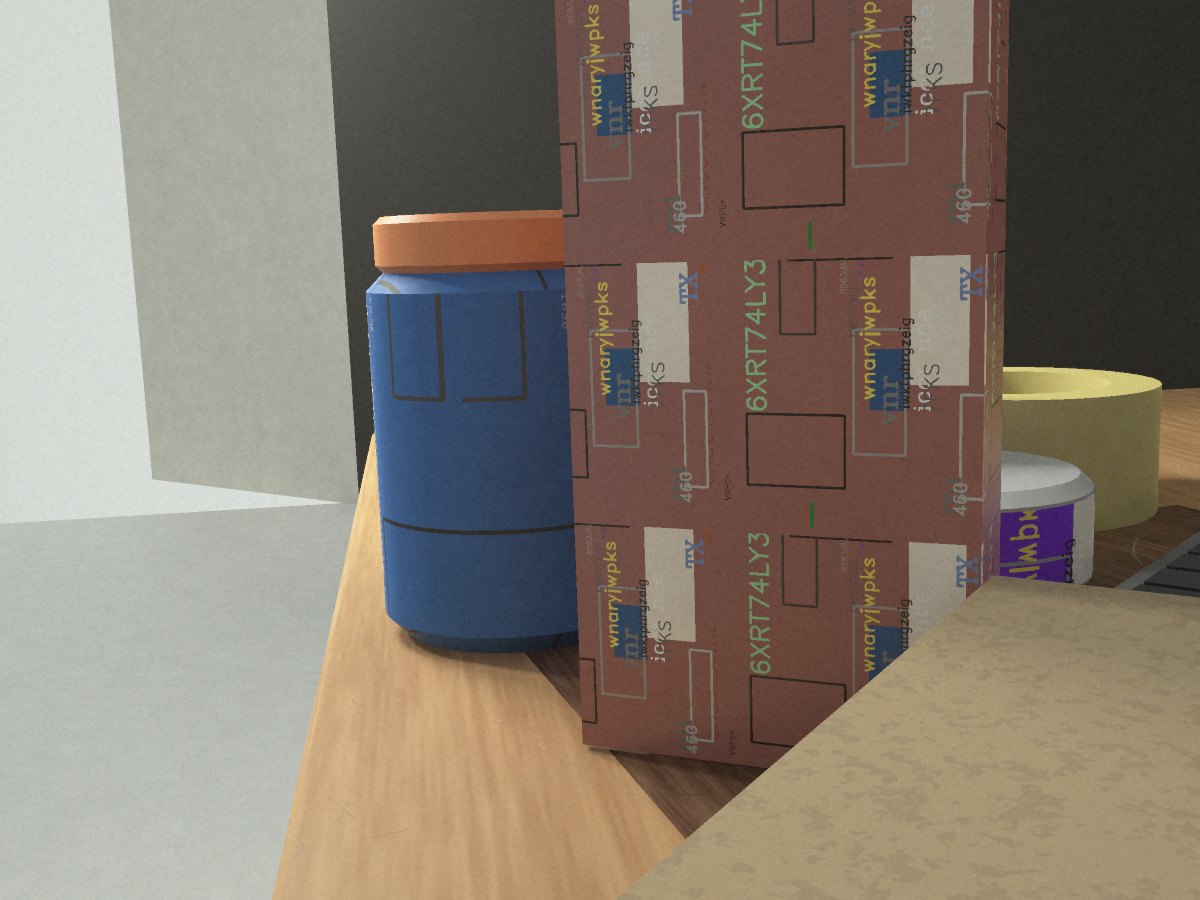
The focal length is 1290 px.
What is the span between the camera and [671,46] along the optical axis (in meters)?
0.247

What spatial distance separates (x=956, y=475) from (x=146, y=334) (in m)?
5.399

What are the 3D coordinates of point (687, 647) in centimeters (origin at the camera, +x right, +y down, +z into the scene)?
(1.8, 4.1, 26.6)

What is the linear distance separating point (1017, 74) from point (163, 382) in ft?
16.092

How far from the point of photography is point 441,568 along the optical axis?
34.0 centimetres

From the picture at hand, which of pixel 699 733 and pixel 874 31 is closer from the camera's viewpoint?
pixel 874 31

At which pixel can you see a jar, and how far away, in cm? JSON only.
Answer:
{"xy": [474, 429], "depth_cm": 33.0}

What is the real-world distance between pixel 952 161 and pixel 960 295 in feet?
0.079

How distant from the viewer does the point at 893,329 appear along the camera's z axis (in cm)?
24.0

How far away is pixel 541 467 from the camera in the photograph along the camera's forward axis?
1.093ft

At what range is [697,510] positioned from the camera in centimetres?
26.1

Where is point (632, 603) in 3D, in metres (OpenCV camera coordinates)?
(0.007, 0.032, 0.270)

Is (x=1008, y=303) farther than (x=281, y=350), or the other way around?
(x=281, y=350)

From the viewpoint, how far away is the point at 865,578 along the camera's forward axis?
250 mm

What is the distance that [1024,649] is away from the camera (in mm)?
194

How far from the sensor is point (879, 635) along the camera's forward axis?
250 mm

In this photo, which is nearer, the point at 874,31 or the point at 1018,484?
the point at 874,31

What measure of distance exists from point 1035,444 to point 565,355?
0.202m
